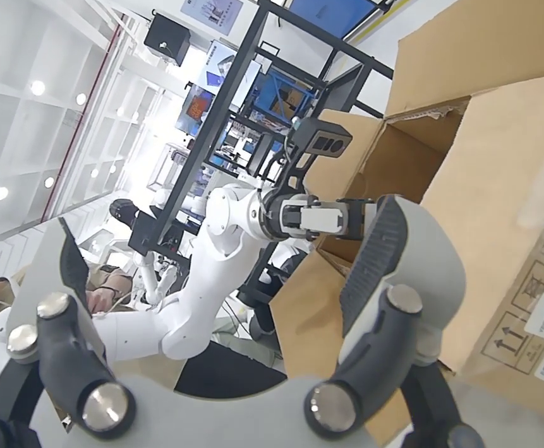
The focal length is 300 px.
Question: If you stretched a string from pixel (449, 428) straight to pixel (341, 129), how long would it be? Measure in millimeters. Tell me briefly.
Answer: Looks like 341 mm.

Question: If you stretched a string from pixel (471, 138) straight to pixel (360, 418), how long would it be? Measure in millimeters. Tell me briefly.
Answer: Looks like 305 mm.

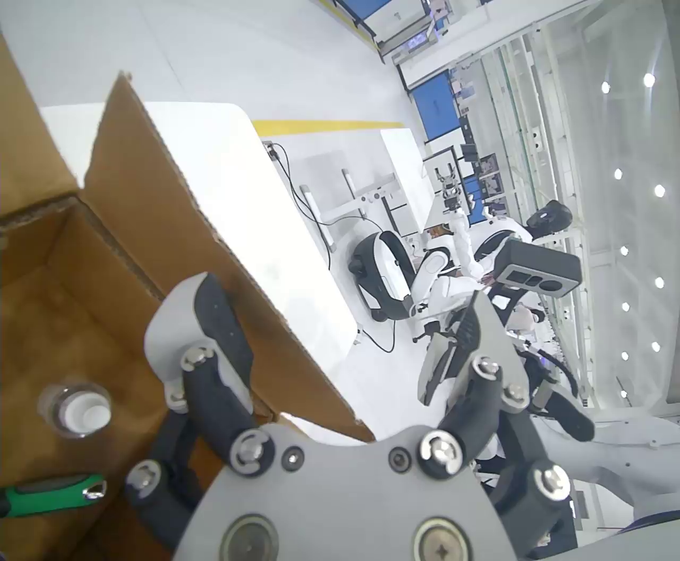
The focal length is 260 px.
Question: If you stretched a string from pixel (400, 367) straight to pixel (401, 54), how long would it be? Measure in millimeters. Tell me briefly.
Answer: Looks like 5731 mm.

Question: If you stretched a string from pixel (621, 379) straight to pixel (311, 121), how long would it be? Measure in millimeters. Tell me briefly.
Answer: Looks like 8867 mm.

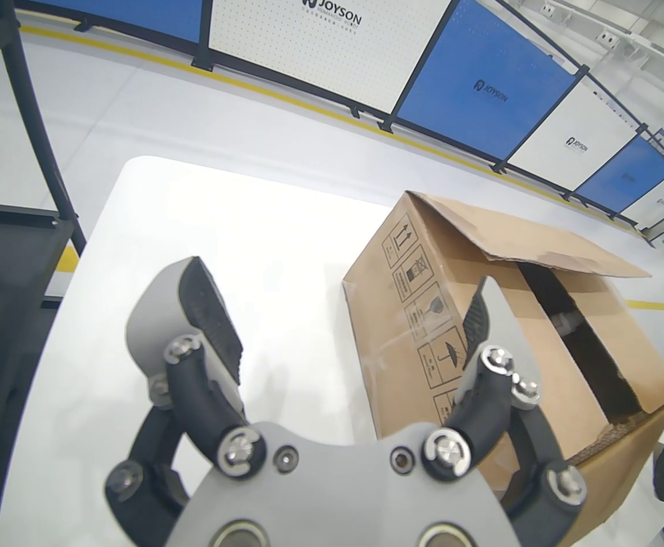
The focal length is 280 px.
Question: If you stretched a string from pixel (505, 122) straight to pixel (400, 461), how long would it be? Measure in millimeters. Tell me briefly.
Answer: Looks like 3198 mm.

Question: If you stretched a string from pixel (460, 13) straight to pixel (101, 84), how long would it be? Measure in millimeters. Tell me briefly.
Answer: Looks like 2272 mm.

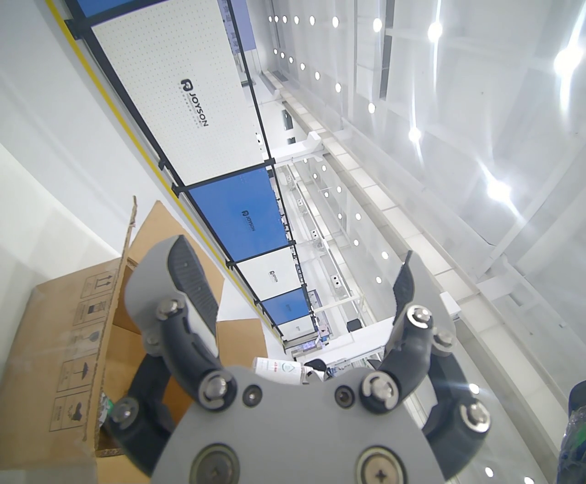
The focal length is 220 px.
Question: If you stretched a string from pixel (459, 219) straight to pixel (512, 357), how long would it be? Measure in millimeters. Tell me briefly.
Answer: Looks like 2904 mm.

Question: If you stretched a string from pixel (341, 314) straight to pixel (222, 173), how long would it be? Measure in millimeters. Tell me briefly.
Answer: Looks like 5601 mm.

